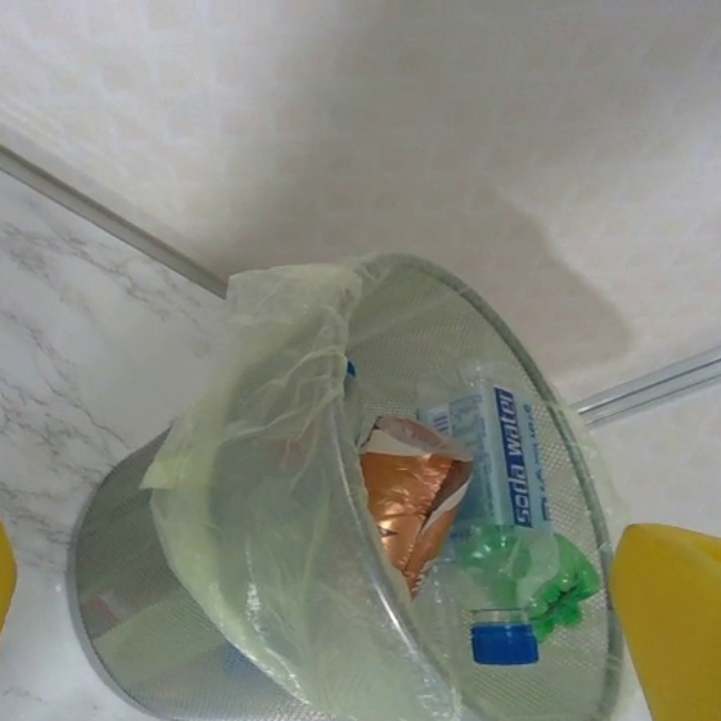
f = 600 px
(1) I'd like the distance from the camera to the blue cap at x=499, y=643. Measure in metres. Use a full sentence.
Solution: Measured from the camera, the blue cap at x=499, y=643 is 0.303 metres away.
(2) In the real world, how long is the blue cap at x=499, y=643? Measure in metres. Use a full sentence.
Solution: Measured along its longest side, the blue cap at x=499, y=643 is about 0.033 metres.
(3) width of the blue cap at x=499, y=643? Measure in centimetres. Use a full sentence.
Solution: A gripper closing on the blue cap at x=499, y=643 needs an opening of about 1.9 centimetres.
